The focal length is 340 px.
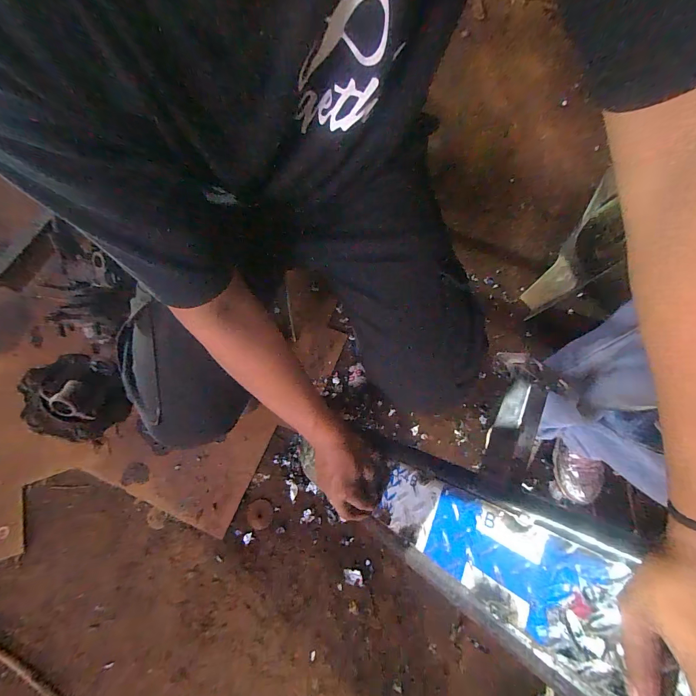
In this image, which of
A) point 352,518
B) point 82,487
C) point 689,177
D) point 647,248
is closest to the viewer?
point 689,177

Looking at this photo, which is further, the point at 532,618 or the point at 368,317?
the point at 368,317

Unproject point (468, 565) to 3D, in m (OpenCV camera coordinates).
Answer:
(0.140, 0.253, 0.394)

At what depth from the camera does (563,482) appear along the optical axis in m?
0.81

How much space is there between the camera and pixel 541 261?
107.9 cm

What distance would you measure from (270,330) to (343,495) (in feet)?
0.83

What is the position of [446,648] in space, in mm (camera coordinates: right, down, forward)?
(222, 678, 765)

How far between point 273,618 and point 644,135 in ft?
3.32

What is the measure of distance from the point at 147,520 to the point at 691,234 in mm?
1072

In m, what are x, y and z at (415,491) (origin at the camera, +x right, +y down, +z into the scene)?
(0.100, 0.211, 0.501)

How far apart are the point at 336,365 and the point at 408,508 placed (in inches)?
20.21

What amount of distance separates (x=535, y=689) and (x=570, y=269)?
95.3 cm

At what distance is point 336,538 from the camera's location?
826mm

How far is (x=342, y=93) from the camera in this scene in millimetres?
251

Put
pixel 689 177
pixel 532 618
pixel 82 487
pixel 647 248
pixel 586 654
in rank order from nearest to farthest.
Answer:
pixel 689 177 → pixel 647 248 → pixel 586 654 → pixel 532 618 → pixel 82 487

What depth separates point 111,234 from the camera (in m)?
0.26

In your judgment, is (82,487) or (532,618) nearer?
(532,618)

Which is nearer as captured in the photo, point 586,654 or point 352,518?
point 586,654

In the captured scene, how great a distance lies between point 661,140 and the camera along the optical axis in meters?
0.18

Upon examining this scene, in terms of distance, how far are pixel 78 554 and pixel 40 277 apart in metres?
0.81

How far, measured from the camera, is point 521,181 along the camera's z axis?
44.31 inches

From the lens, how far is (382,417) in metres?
0.91

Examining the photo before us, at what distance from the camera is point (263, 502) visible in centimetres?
86.0
